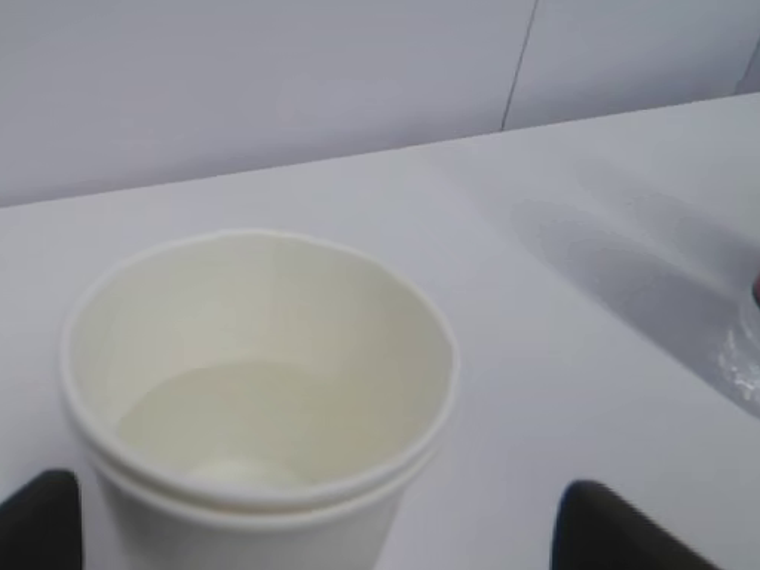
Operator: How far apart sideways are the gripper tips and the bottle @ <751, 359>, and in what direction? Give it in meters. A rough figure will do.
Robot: The horizontal offset in the image from the tool tip to the bottle @ <751, 359> is 0.16 meters right.
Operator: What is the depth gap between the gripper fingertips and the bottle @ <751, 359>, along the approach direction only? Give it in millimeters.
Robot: Along where the gripper points, the separation between its tips and the bottle @ <751, 359> is 144 millimeters.
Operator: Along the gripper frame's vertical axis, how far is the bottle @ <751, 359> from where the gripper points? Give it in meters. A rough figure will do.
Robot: The up/down offset of the bottle @ <751, 359> from the tool axis, in the gripper's frame, is 0.04 meters down.
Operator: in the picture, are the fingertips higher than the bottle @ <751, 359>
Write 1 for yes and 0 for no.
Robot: 0.
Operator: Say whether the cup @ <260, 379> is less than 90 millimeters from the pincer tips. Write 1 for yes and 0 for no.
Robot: 1
